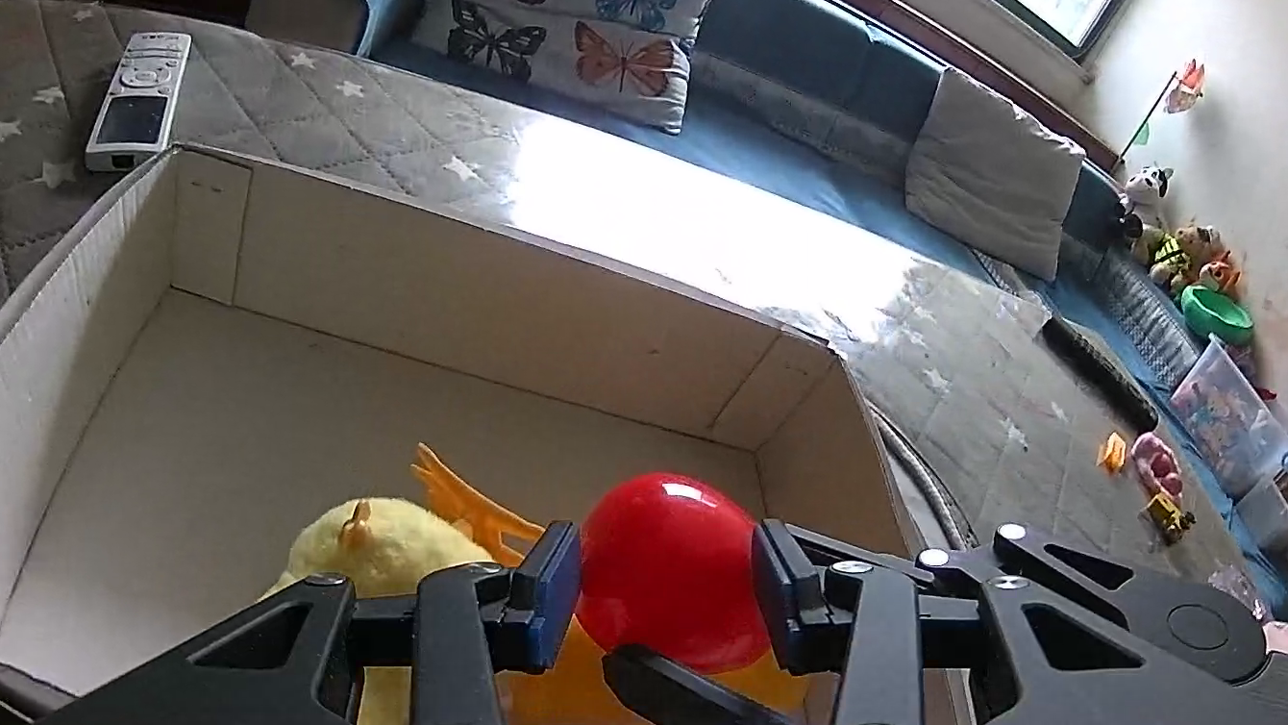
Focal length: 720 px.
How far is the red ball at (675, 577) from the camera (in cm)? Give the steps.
Physical span ≈ 4.0 cm
Endpoints: (670, 658), (682, 475)
Span in the image = sqrt((682 - 670)^2 + (658 - 475)^2) = 183 px
Depth = focal length * physical span / span in the image = 720 * 4.0 / 183 = 15.7 cm
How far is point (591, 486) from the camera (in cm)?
26.8
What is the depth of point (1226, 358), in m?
1.555
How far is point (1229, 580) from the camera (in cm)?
43.8
